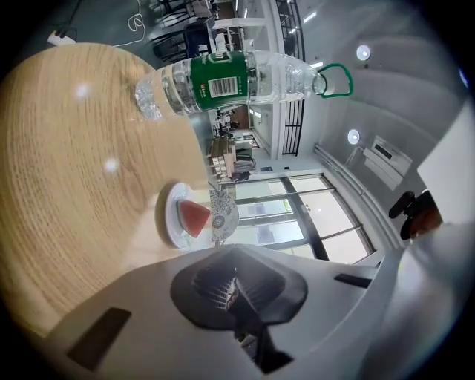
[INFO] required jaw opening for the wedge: 69 mm.
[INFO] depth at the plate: 178 mm.
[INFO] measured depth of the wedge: 218 mm.
